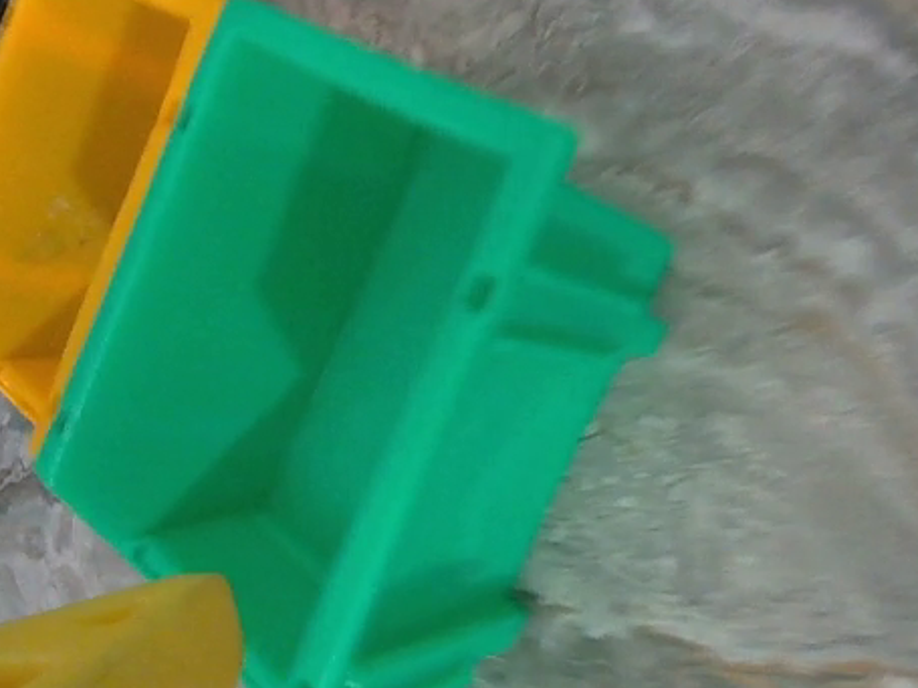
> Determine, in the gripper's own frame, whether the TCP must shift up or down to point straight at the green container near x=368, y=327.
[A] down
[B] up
[A]
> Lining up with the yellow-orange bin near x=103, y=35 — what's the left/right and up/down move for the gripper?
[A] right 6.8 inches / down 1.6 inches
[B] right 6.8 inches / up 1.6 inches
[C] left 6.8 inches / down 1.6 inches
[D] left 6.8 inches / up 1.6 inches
[D]
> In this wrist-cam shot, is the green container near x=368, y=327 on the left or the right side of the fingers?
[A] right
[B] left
[B]
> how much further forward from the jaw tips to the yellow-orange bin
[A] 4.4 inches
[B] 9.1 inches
[B]
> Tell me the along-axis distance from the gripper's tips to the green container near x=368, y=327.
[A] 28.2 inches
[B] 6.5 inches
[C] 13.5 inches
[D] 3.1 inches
[B]
